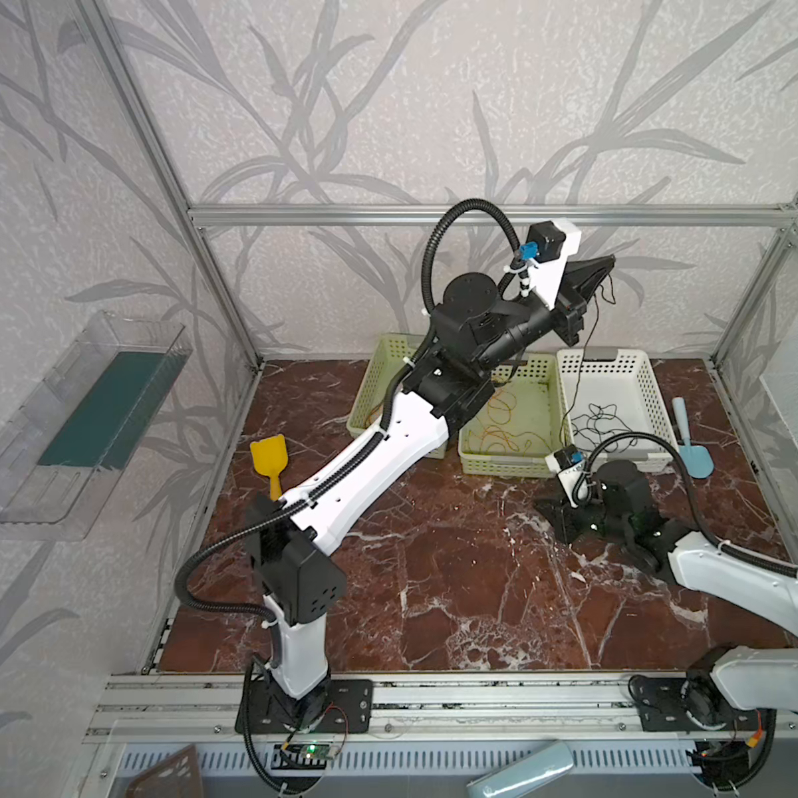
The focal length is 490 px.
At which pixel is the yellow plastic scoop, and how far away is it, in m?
(270, 455), 1.043 m
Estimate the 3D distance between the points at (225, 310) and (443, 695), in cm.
90.9
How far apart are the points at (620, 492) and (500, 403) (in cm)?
49.3
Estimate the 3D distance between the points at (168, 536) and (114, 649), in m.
0.203
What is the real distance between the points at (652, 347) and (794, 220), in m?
0.413
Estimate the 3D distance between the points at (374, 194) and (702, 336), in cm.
86.1
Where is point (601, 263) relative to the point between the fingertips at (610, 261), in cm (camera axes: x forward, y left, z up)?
-1.4, 1.4, -0.6
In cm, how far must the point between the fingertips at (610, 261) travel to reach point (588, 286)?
3.9
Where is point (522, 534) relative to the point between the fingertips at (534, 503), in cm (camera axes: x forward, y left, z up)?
7.3, 1.3, -7.4
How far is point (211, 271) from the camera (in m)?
1.038
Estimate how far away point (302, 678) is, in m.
0.615
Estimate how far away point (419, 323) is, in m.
1.206
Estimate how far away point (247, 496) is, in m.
0.995
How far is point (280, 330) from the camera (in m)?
1.220
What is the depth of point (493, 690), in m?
0.771
